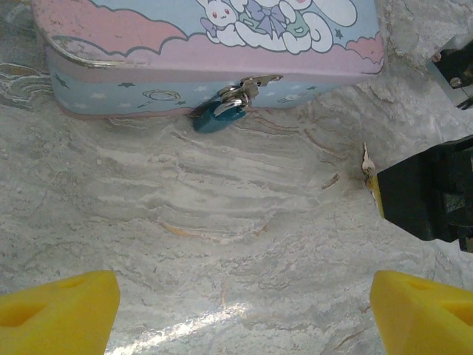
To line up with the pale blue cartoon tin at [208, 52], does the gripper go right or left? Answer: Left.
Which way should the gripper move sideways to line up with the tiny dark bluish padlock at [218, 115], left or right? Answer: Left.
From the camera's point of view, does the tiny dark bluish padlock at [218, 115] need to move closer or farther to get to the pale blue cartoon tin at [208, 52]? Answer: Closer.
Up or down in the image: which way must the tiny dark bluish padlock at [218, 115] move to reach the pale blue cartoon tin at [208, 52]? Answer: Up.
